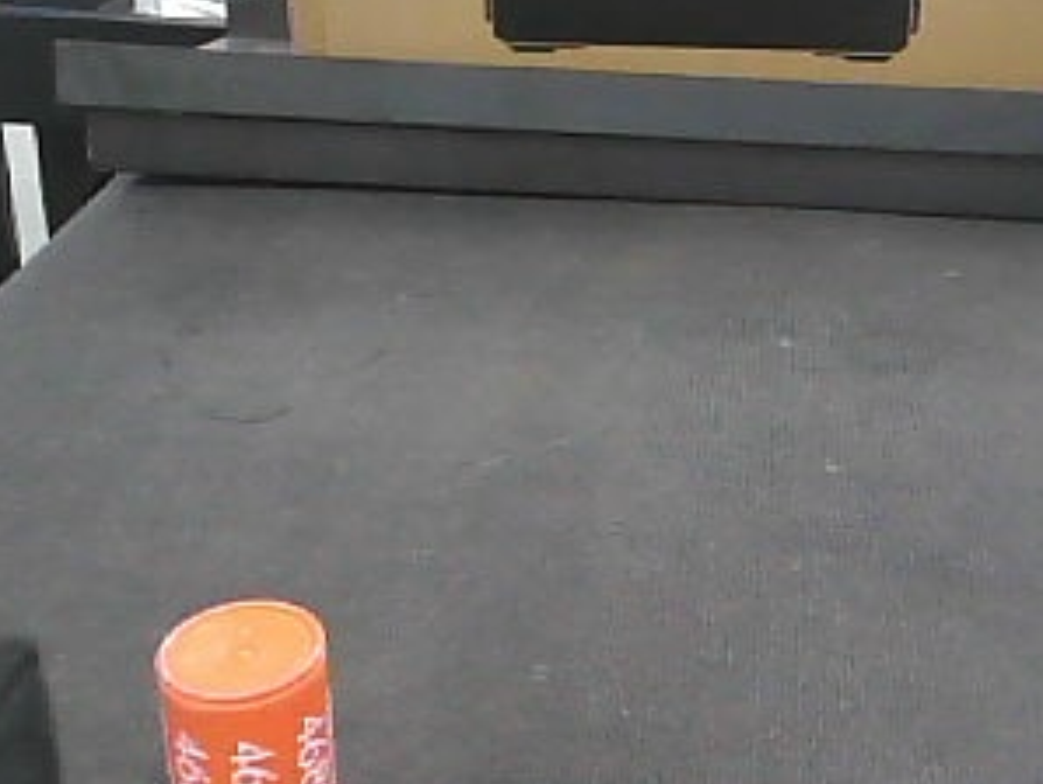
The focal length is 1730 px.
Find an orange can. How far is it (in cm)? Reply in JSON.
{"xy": [239, 666], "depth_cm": 47.7}
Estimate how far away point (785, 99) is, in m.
0.963
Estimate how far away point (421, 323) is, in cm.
85.4
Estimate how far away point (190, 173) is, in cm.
102.1
